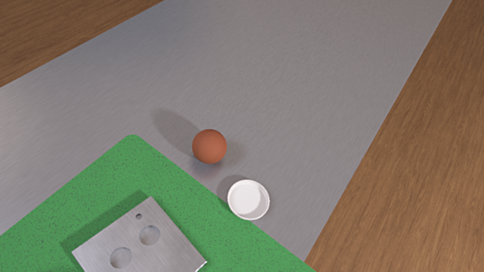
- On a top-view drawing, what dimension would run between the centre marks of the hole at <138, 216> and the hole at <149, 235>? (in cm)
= 3
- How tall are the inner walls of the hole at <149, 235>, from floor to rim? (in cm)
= 1
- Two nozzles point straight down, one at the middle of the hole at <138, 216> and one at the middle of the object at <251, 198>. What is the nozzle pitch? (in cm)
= 16
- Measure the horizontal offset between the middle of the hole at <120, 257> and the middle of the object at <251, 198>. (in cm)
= 20
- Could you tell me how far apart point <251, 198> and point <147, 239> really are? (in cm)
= 17
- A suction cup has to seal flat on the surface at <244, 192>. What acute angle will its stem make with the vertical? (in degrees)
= 0
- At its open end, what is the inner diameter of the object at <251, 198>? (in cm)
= 6
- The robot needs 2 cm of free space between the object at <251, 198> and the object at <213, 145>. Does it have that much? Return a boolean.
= True
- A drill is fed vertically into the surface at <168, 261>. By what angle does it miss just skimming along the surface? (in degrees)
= 90
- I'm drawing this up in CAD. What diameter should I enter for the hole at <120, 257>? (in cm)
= 3
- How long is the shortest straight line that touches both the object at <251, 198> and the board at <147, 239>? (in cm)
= 8
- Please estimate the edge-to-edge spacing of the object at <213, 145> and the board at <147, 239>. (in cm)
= 9
